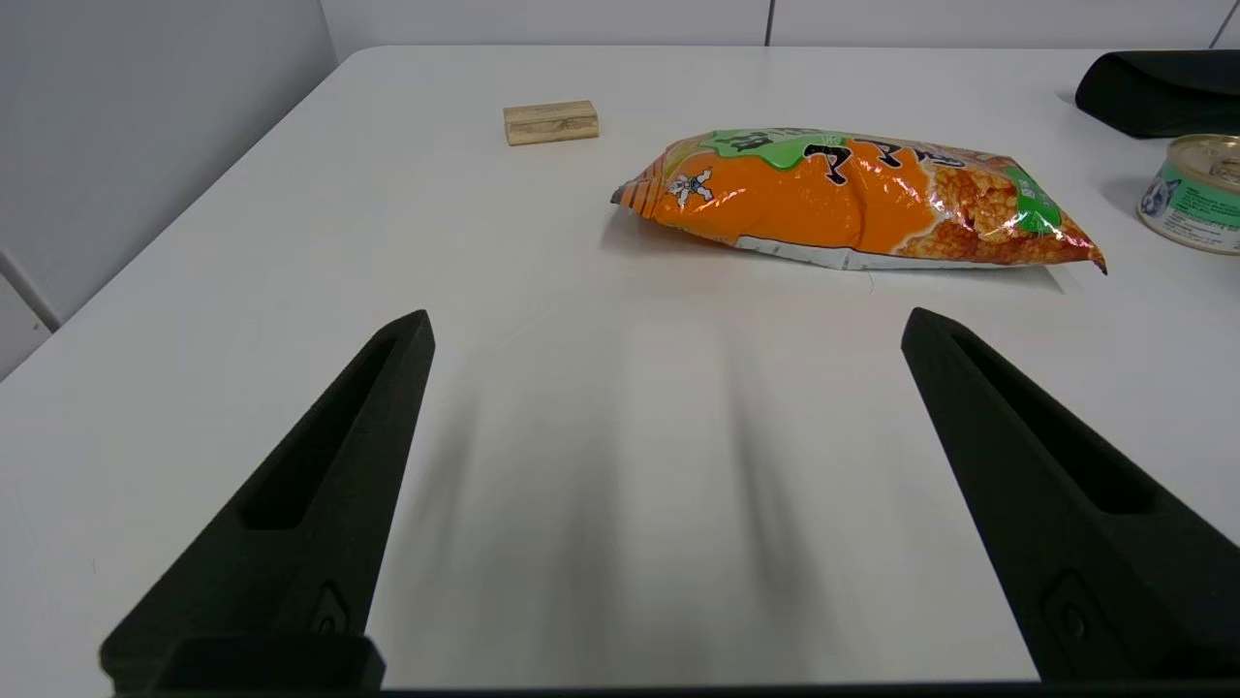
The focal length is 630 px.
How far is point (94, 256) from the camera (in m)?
0.30
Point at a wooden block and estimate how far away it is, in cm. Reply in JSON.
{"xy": [566, 119], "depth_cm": 41.4}
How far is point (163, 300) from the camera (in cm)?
29.3
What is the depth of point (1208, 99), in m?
0.40
